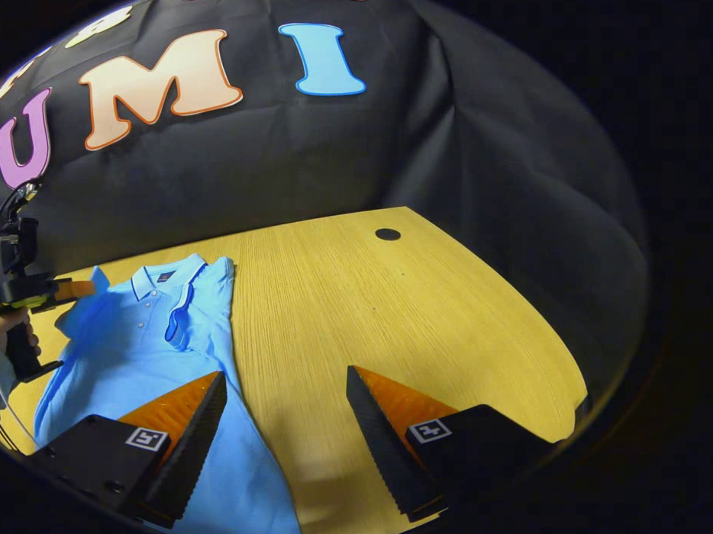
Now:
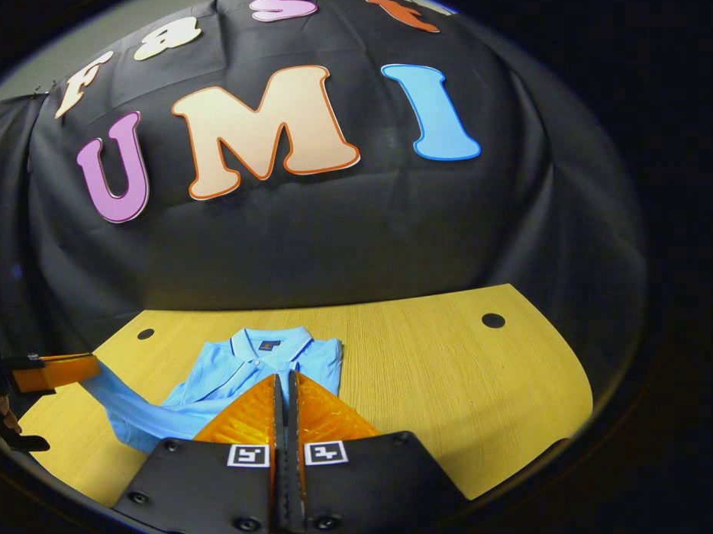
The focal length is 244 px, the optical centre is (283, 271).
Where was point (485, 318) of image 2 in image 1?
[378, 232]
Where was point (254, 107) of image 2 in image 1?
[150, 67]
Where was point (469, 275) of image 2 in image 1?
[361, 198]
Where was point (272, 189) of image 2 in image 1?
[159, 132]
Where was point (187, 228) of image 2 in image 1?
[82, 178]
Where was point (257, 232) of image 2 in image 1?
[147, 173]
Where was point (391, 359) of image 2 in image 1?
[282, 272]
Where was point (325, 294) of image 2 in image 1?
[217, 226]
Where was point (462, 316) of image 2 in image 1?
[355, 231]
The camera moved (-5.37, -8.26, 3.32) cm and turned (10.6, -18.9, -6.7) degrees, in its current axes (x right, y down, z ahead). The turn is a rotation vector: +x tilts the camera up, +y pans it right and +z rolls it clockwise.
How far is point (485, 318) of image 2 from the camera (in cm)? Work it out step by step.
Same point in image 1: (378, 232)
Lens distortion: too large to triangulate
Depth by eye ~ 36.0 cm
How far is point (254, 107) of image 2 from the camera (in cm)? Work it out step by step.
Same point in image 1: (150, 67)
Lens distortion: too large to triangulate
Depth by eye ~ 38.8 cm
